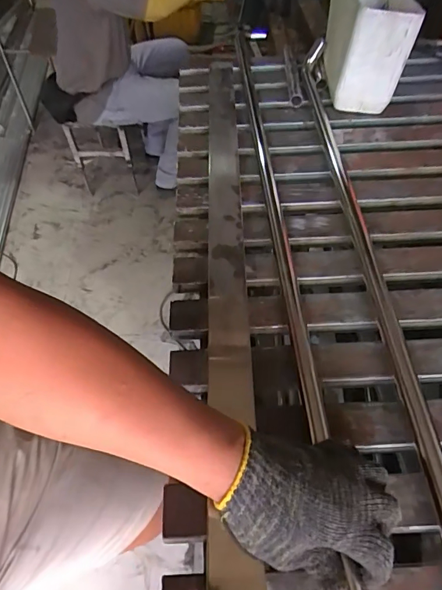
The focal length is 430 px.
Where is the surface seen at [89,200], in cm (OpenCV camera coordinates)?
(-63.1, -45.4, 204.7)

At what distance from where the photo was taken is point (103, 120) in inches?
64.61

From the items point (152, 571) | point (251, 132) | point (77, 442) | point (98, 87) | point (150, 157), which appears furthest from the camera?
point (150, 157)

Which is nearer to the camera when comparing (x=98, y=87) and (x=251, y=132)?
(x=251, y=132)

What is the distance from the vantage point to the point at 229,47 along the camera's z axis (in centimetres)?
190.3

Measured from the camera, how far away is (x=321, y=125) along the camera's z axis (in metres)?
0.765

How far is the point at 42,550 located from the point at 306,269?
448mm

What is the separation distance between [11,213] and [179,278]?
1707mm

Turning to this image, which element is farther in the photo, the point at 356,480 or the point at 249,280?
the point at 249,280

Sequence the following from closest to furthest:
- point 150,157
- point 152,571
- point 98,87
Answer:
point 152,571 < point 98,87 < point 150,157

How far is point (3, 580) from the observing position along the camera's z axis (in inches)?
16.92

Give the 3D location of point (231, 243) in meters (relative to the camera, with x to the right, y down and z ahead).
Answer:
(0.014, -0.071, 0.592)

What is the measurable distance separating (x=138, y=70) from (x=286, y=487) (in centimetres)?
171.3

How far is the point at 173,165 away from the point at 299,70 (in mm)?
1007

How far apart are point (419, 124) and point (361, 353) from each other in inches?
18.90

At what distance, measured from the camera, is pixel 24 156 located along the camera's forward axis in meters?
2.353

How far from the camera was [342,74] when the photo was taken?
28.82 inches

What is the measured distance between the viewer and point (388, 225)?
0.632m

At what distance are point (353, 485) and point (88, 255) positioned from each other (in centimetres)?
161.1

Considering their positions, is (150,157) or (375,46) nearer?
(375,46)

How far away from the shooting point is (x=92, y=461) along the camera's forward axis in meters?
0.500

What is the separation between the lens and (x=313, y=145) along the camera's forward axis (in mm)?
746

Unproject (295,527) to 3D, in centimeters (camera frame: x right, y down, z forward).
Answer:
(5.8, 18.1, 33.9)
